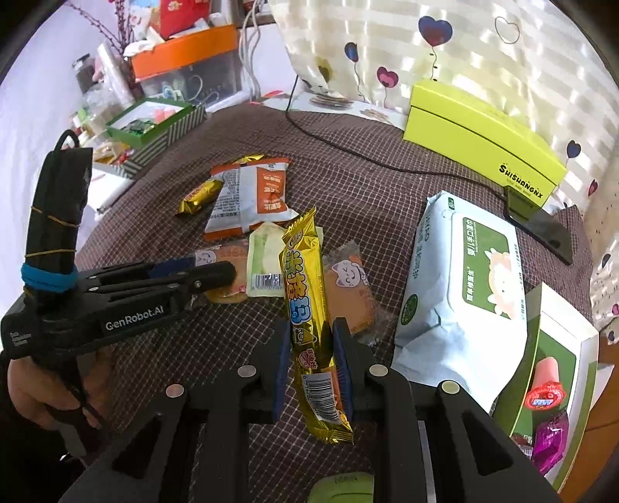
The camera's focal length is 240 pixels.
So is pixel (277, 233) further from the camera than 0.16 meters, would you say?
yes
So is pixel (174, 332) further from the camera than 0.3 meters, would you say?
no
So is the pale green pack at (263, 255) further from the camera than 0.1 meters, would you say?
yes
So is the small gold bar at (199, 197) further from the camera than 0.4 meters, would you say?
no
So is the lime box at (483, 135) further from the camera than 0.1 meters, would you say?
yes
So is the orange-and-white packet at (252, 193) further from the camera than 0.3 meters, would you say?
no
